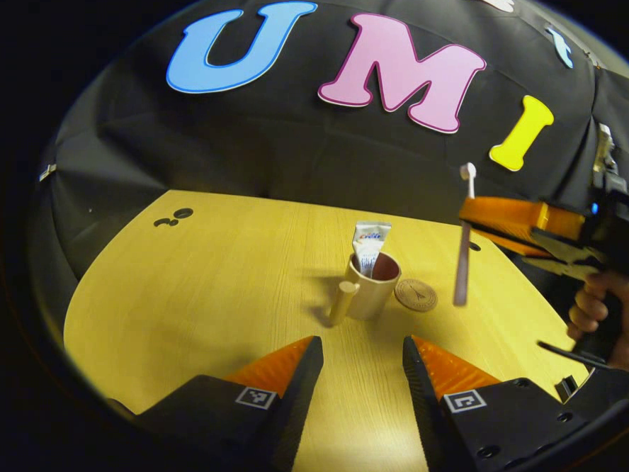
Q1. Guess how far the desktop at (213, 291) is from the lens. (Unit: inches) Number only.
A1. 13.7

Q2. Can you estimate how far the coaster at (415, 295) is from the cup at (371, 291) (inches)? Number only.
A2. 6.0

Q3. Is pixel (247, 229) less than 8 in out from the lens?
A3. no

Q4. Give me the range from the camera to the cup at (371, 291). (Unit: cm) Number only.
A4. 29.4

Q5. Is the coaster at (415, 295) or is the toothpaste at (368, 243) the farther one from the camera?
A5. coaster

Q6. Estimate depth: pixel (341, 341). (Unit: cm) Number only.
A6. 29.6

